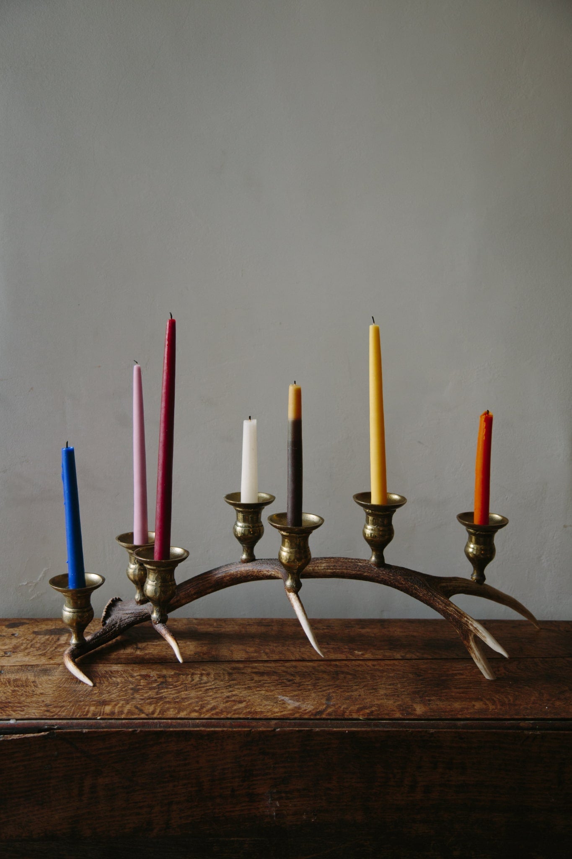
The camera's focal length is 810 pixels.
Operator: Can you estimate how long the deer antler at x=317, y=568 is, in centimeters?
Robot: It measures roughly 59.6 cm.
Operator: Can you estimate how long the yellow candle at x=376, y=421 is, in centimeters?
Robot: It measures roughly 21.9 cm.
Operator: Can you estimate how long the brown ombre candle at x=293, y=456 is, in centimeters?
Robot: It measures roughly 16.6 cm.
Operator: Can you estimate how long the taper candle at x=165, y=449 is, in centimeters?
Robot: It measures roughly 27.8 cm.
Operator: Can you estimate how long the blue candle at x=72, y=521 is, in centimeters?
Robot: It measures roughly 16.8 cm.
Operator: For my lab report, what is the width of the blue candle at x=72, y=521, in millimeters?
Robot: Best guess: 17 mm.
